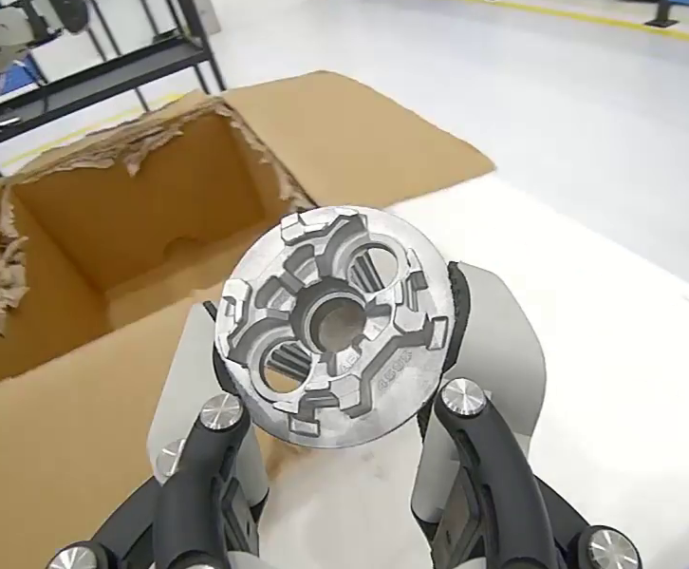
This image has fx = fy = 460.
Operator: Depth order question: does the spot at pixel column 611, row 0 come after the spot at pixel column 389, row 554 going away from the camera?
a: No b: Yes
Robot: b
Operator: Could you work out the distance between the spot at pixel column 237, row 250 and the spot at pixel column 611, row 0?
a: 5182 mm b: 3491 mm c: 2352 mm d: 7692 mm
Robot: b
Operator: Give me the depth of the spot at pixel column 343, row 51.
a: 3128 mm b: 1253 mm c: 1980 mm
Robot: a
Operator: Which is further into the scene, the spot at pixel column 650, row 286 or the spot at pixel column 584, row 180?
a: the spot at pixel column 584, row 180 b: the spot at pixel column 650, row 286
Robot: a
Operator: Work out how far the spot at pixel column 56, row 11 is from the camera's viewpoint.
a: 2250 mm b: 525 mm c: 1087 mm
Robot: b
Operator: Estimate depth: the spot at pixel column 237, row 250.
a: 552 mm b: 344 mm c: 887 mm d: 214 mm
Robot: a
